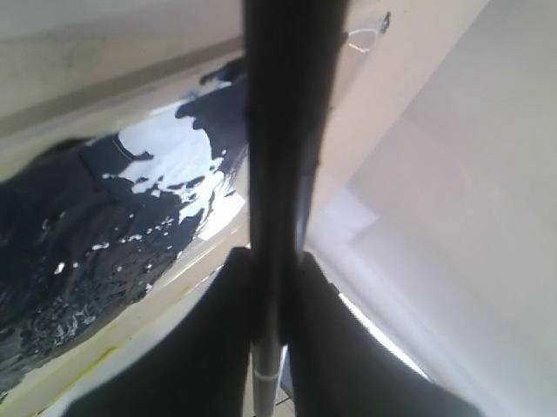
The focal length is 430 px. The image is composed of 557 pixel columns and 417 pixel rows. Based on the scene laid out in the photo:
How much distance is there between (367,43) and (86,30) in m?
0.174

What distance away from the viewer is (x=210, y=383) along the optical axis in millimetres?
62

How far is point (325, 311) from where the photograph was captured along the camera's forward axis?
0.087 m

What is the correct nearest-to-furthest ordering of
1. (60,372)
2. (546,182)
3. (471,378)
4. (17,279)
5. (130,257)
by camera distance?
1. (17,279)
2. (130,257)
3. (60,372)
4. (546,182)
5. (471,378)

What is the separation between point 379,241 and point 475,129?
0.250m

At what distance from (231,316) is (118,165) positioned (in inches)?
2.34

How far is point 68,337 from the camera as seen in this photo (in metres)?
0.187

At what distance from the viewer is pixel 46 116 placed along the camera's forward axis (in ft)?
0.303

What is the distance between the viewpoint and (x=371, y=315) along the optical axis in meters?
0.796

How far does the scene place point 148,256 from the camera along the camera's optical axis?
19.3 centimetres

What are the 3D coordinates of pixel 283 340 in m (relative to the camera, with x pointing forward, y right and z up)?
(0.112, 0.002, -0.040)

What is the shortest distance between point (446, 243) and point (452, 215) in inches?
1.96

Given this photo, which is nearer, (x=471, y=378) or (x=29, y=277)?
(x=29, y=277)

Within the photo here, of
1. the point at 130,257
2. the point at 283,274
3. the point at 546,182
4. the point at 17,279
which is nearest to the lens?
the point at 283,274

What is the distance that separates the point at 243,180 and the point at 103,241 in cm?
9.1

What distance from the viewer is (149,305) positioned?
249 millimetres

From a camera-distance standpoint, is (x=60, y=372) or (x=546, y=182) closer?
(x=60, y=372)

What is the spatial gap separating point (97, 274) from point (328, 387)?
0.124 metres

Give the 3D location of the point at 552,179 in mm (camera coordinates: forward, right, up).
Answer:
(481, 305, 9)

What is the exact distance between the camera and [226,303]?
8.8 cm

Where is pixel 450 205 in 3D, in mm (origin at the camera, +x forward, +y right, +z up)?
(579, 233, -25)

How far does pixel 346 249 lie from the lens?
75.3 centimetres

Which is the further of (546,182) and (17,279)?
(546,182)
